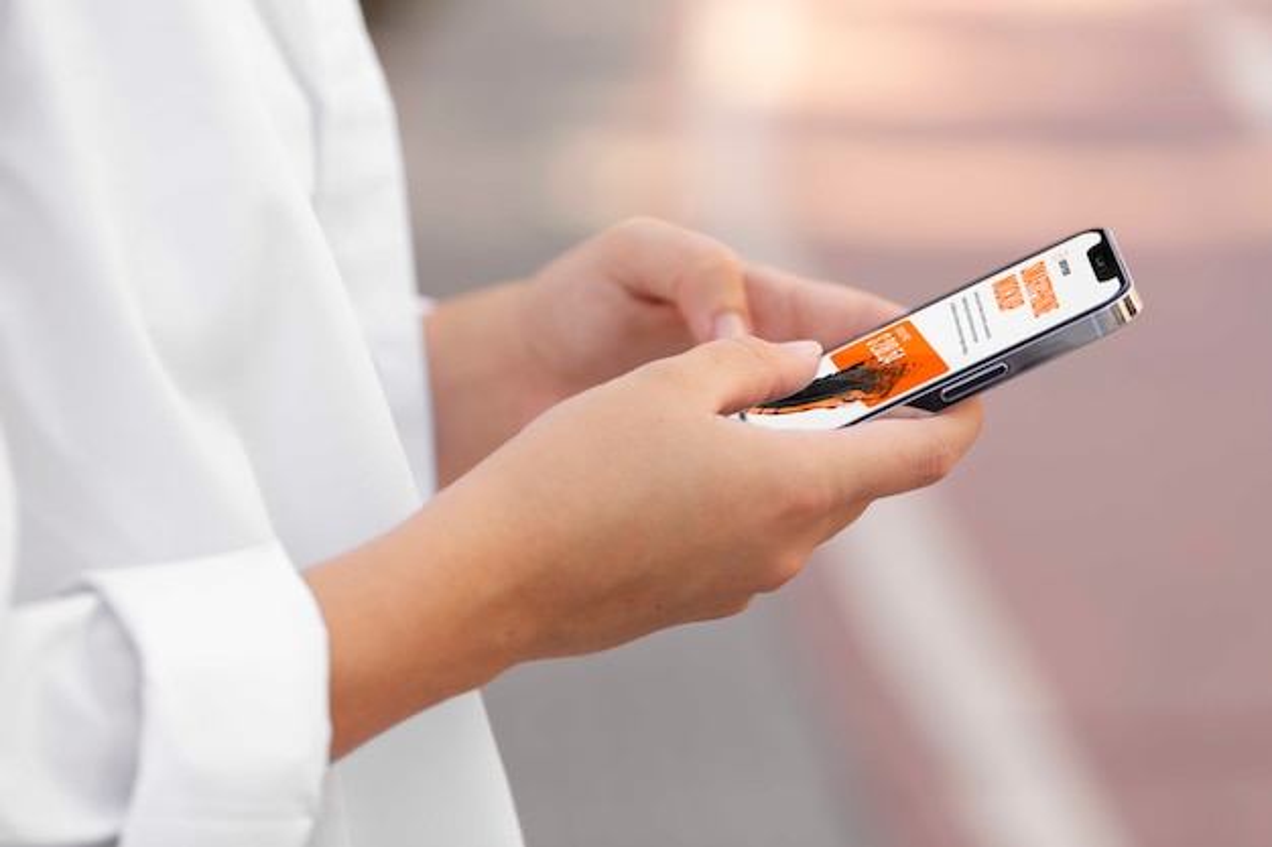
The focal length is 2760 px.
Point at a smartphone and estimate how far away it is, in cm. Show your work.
Pixel: (968, 340)
Opposite edges: (748, 421), (1126, 271)
Size in the image = √((1126 - 748)² + (421 - 271)²) = 407 px
Actual size ≈ 11.3 cm
Depth = focal length · actual size / size in the image = 2760 · 11.3 / 407 = 76.6 cm
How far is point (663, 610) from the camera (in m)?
0.690
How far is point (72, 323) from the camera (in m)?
0.645
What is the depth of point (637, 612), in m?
0.686
